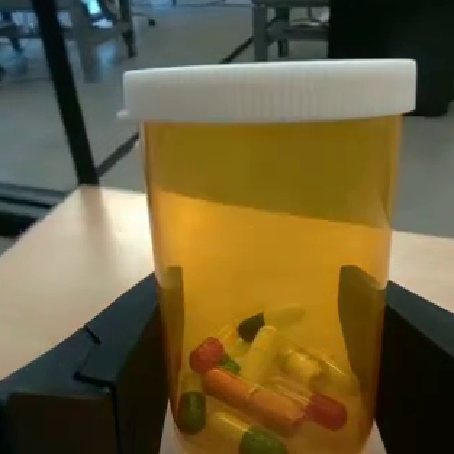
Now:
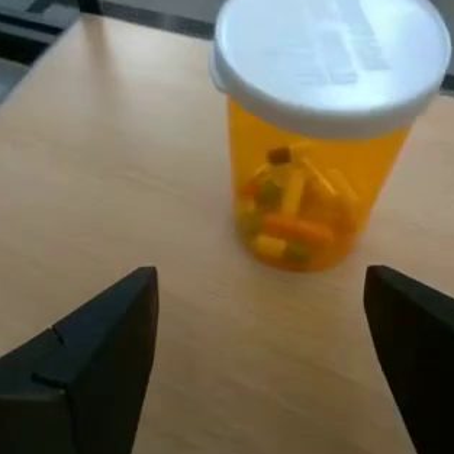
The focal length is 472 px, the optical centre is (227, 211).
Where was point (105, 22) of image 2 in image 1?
[102, 192]
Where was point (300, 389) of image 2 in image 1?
out of view
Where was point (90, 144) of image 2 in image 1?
[72, 312]
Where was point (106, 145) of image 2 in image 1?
[90, 313]
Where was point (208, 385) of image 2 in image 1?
out of view
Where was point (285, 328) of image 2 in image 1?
out of view
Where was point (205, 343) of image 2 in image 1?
out of view
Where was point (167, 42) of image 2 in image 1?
hidden
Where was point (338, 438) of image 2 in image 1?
out of view
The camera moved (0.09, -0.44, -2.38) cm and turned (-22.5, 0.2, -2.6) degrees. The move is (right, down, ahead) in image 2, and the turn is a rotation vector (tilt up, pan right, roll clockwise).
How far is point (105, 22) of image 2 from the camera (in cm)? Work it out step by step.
Match in image 1: (102, 192)
Lens distortion: small
With the camera's turn undone = (102, 192) rotated by (22.5, -0.2, 2.6) degrees = (93, -14)
Parallax in y = -14 - 22 = -36 px
Pixels from centre = -14 - 211 = -225 px
Depth = (focal length × move down - pixels from centre × move ahead) / parallax = (472 × (-0.44) - (-225) × (-2.38)) / (-36) = (-207.68 - 535.5) / (-36) = -743.18 / (-36) = 20.6 cm
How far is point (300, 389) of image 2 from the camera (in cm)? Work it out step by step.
Match in image 1: out of view, so can't triangulate
Depth ≈ 11.7 cm
